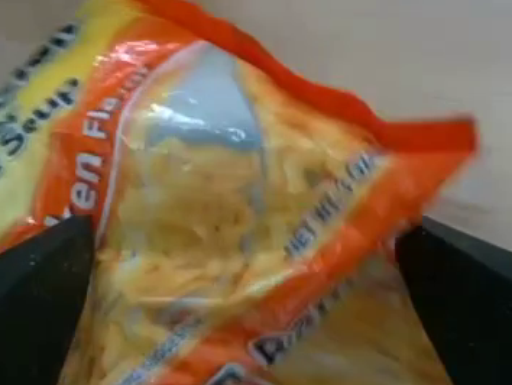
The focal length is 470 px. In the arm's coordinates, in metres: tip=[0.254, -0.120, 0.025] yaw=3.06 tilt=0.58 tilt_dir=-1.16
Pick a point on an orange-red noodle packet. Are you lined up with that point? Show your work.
Orange-red noodle packet: pixel (184, 177)
Going straight down, the gripper lands at: (259, 245)
Offset right in the image ~ -0.012 m
Offset up in the image ~ 0.014 m
Image right, in the arm's axes = (cos(yaw), sin(yaw)) = (cos(3.06), sin(3.06)) = (-0.997, 0.082)
Image up, in the arm's axes = (-sin(yaw), cos(yaw)) = (-0.082, -0.997)
Move = offset right * image right + offset up * image up = -0.012 * (-0.997, 0.082) + 0.014 * (-0.082, -0.997) = (0.011, -0.015) m
Target = tip + move = (0.254, -0.120) + (0.011, -0.015) = (0.265, -0.135) m
Distance to move = sqrt(0.011**2 + (-0.015)**2) = 0.019 m
Lined up (within 0.02 m)? 0.019 < 0.02, so yes
